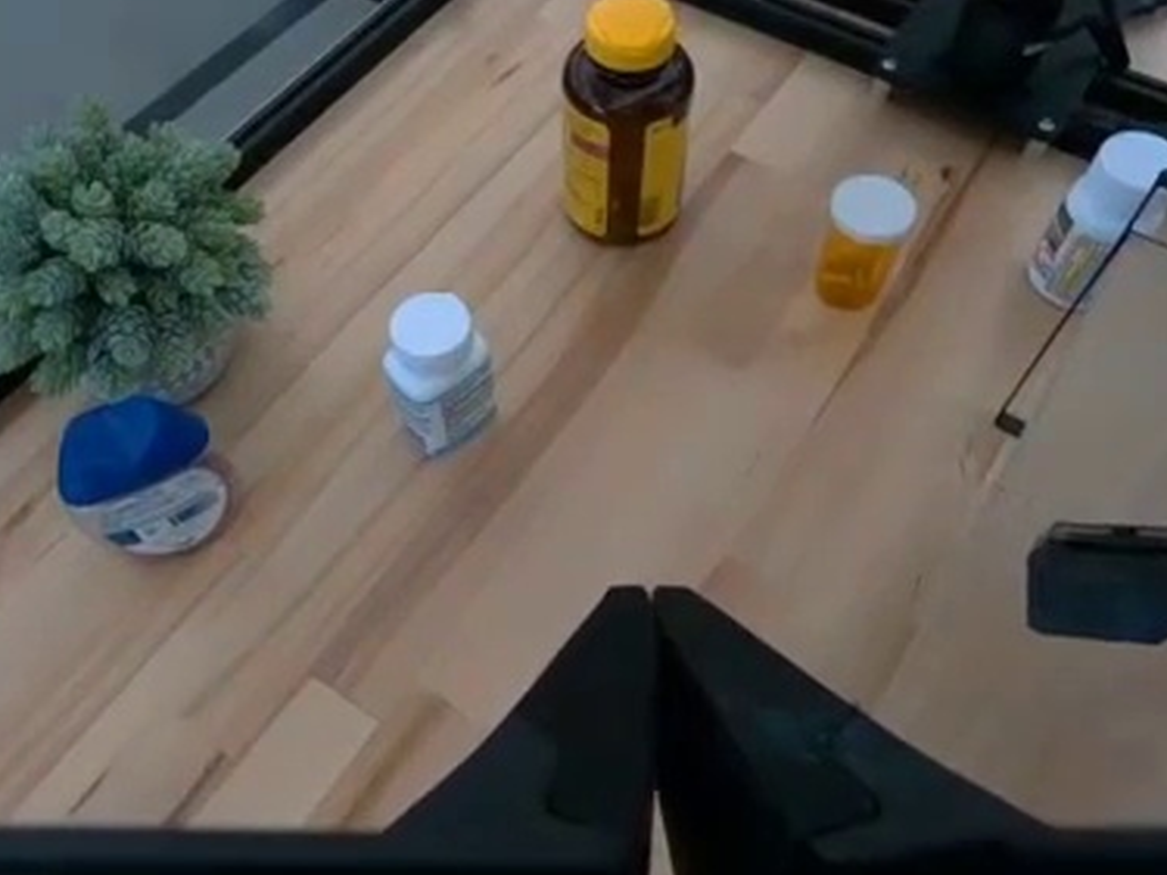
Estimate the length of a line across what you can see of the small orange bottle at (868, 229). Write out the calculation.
Actual span ≈ 7.5 cm
Edge pixels: (853, 307), (880, 176)
Span in pixels = √((880 - 853)² + (307 - 176)²) = 134 px
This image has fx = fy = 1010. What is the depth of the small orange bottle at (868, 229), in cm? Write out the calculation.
Distance from the camera = focal length × actual span / span in pixels = 1010 × 7.5 / 134 = 56.5 cm
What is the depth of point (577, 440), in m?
0.550
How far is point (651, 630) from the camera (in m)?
0.092
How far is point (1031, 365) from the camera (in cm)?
57.1
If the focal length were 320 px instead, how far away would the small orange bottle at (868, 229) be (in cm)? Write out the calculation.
Distance from the camera = focal length × actual span / span in pixels = 320 × 7.5 / 134 = 17.9 cm
